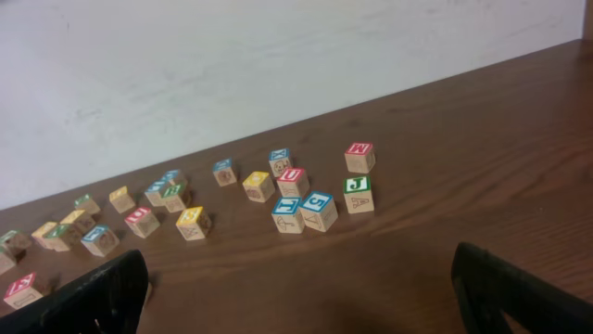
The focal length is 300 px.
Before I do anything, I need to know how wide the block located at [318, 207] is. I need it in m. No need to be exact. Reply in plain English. Approximately 0.04 m.
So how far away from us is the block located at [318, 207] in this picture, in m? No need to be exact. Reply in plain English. The camera is 0.33 m from the block located at [318, 207].
